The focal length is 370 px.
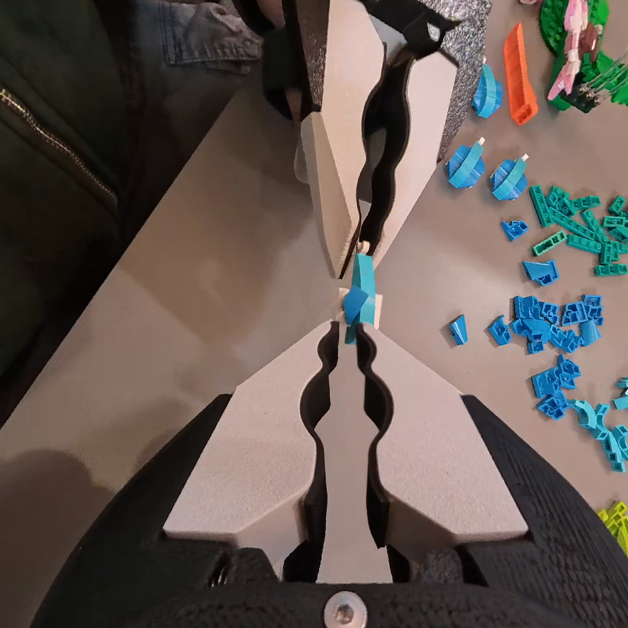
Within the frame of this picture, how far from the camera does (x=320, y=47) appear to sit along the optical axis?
148 mm

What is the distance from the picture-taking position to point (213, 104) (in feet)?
1.027

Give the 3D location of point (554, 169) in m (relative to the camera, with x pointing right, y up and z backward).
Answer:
(0.192, 0.111, -0.293)

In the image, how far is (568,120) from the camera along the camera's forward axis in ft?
1.002

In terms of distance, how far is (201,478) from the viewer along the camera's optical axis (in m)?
0.073

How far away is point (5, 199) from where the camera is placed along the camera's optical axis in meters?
0.194

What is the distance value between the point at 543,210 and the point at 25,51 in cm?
31.7

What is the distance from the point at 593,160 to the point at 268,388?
1.155ft

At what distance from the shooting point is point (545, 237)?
27.8 cm

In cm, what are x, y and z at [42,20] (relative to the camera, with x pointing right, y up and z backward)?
(-12.3, 13.2, -20.4)

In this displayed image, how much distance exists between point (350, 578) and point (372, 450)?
17.6 cm

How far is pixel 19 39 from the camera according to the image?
19.6cm

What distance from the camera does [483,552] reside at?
54mm

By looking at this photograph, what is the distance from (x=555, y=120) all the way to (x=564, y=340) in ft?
0.585

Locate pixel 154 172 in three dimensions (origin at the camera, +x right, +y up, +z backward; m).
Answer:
(-0.116, 0.100, -0.304)

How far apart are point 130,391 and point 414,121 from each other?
18.8cm

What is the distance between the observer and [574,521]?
57 millimetres

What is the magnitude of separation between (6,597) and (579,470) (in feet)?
1.139
